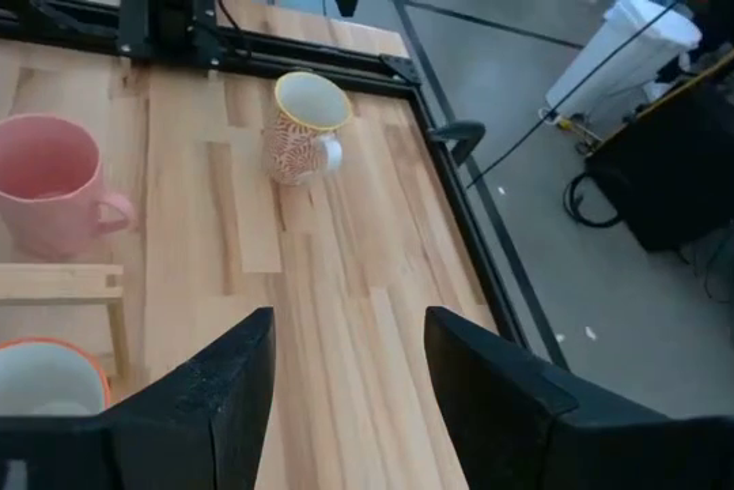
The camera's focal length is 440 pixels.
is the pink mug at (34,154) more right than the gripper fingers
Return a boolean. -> False
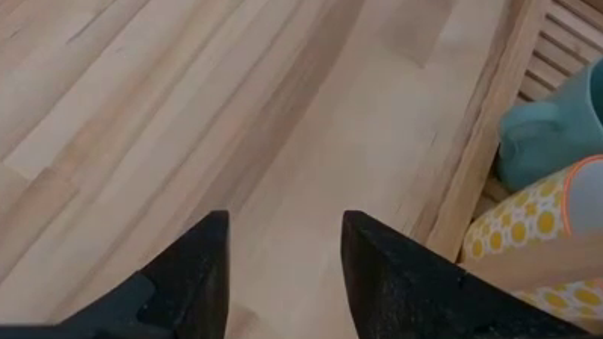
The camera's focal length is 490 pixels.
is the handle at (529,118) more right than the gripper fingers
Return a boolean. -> True
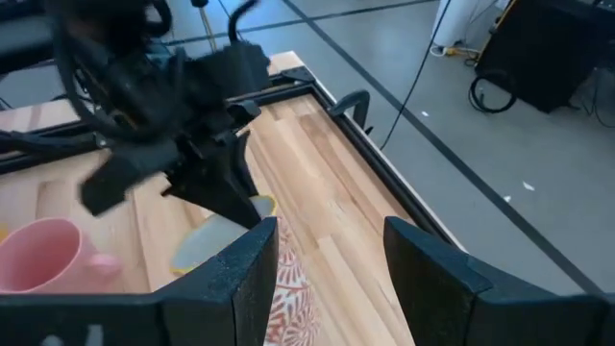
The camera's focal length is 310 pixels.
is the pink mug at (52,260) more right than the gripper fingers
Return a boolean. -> False
